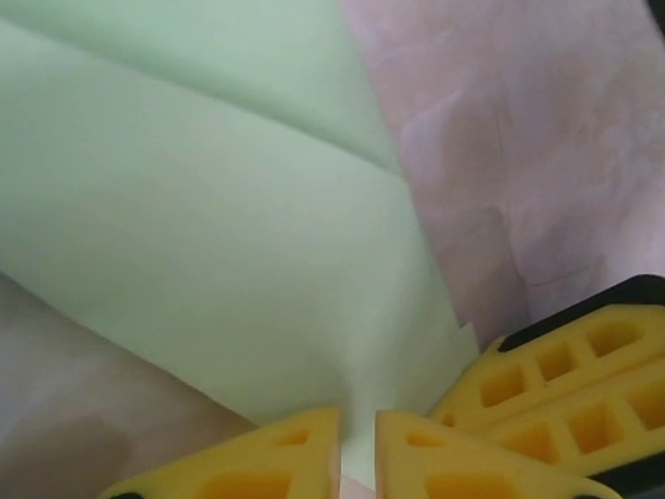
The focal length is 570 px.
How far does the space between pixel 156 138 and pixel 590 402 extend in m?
0.076

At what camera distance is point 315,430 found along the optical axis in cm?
8.2

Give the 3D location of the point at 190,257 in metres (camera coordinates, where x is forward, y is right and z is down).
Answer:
(0.085, -0.021, 0.001)

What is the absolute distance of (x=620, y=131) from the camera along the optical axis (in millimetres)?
168

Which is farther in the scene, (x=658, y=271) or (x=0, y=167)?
(x=658, y=271)

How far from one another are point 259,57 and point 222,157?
1.8 cm

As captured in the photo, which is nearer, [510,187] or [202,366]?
[202,366]

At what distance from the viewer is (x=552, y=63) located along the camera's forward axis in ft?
0.469

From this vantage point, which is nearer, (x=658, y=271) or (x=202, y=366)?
(x=202, y=366)

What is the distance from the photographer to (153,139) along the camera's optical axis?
81mm

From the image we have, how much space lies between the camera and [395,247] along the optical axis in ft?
0.363

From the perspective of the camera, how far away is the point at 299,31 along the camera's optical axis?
0.312 feet

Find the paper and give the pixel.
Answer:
[190,166]

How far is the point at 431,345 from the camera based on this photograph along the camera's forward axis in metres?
0.118

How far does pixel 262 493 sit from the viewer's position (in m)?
0.073

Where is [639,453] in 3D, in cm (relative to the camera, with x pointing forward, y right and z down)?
(7.5, 4.1, 2.7)

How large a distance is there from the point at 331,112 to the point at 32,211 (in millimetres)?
50
